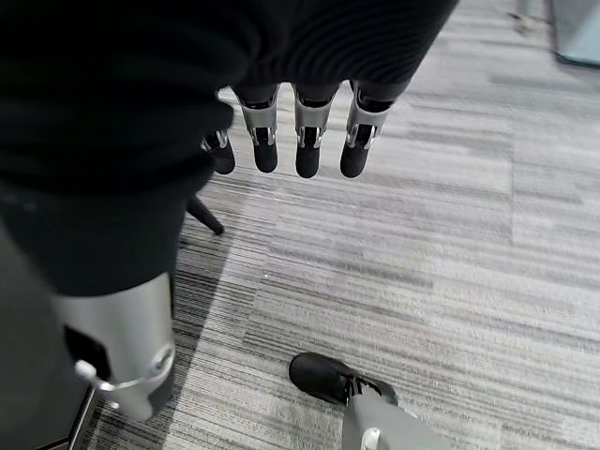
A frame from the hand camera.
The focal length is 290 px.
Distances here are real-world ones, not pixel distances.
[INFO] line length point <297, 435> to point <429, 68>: 0.845 m
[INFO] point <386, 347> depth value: 0.524 m
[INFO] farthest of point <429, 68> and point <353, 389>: Point <429, 68>
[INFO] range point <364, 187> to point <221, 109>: 0.602 m
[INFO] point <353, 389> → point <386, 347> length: 0.109 m
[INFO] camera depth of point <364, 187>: 0.638 m
